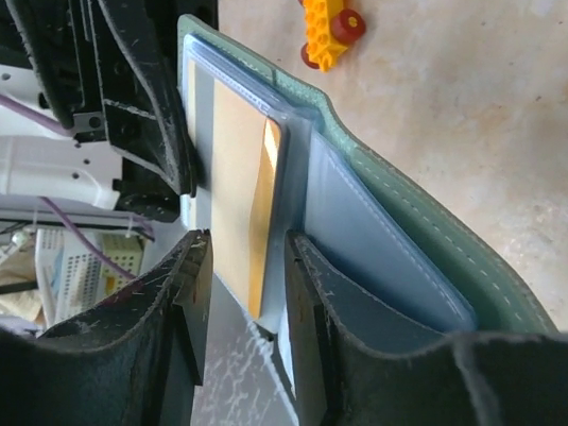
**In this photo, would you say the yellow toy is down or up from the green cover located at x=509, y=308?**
Up

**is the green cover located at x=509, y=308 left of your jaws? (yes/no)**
No

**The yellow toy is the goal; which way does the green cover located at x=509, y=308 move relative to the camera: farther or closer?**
Farther

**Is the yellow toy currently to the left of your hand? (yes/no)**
No

